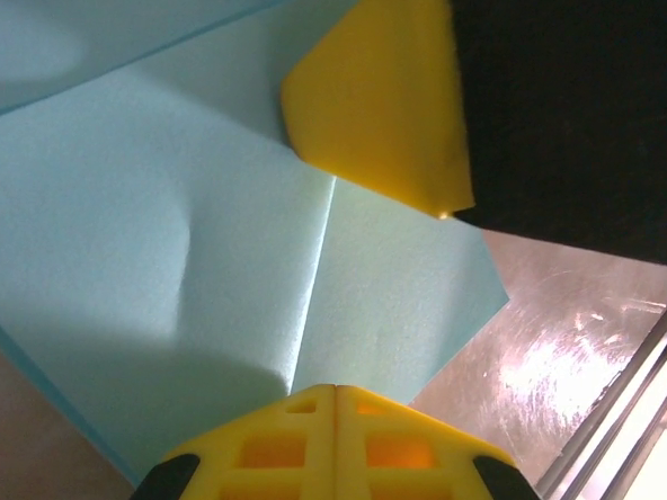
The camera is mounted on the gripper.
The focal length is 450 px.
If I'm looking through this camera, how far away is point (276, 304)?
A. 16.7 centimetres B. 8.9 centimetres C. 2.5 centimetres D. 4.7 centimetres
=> B. 8.9 centimetres
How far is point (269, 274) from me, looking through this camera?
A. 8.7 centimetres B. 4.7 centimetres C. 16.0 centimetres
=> A. 8.7 centimetres
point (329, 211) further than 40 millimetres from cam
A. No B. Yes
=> B. Yes
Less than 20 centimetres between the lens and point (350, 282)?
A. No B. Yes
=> B. Yes
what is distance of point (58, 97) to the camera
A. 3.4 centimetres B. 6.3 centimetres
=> B. 6.3 centimetres
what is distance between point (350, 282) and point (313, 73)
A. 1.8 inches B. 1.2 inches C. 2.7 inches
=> A. 1.8 inches
